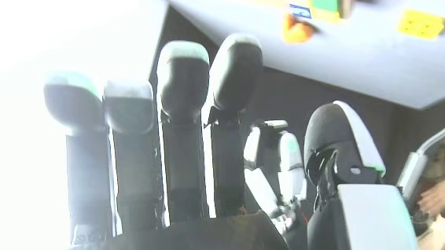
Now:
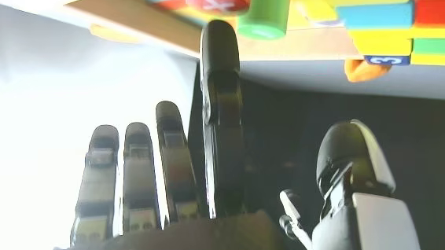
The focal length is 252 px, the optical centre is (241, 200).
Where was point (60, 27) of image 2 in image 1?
out of view
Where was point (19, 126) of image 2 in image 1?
[48, 22]
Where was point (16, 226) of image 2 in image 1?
[17, 104]
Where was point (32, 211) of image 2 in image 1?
[35, 96]
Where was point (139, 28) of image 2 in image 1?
out of view
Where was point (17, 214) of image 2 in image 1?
[22, 94]
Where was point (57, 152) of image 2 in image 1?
[70, 55]
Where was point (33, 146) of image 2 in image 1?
[54, 42]
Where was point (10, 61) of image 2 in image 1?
out of view
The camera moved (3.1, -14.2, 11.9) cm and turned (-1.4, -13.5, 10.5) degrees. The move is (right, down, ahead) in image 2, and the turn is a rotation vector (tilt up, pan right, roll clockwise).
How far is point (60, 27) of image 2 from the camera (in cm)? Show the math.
Same point in image 1: out of view, so can't triangulate
Depth by eye ≈ 29.5 cm
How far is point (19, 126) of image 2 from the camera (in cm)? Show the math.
Same point in image 1: (48, 22)
Lens distortion: too large to triangulate
Depth by eye ≈ 30.5 cm
